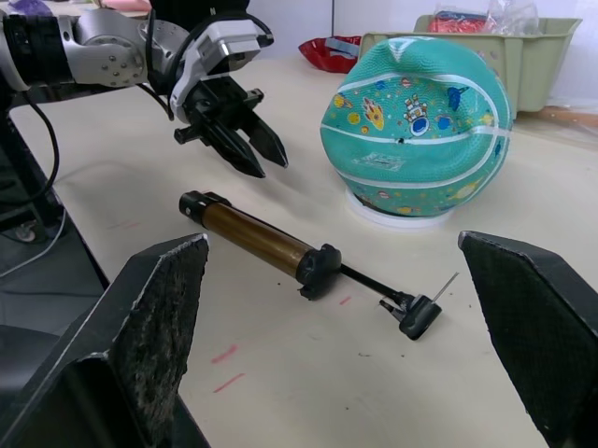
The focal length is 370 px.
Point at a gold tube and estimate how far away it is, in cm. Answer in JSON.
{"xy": [278, 249], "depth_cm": 30.1}
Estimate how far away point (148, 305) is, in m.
0.07
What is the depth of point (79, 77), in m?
0.36
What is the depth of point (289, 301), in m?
0.29
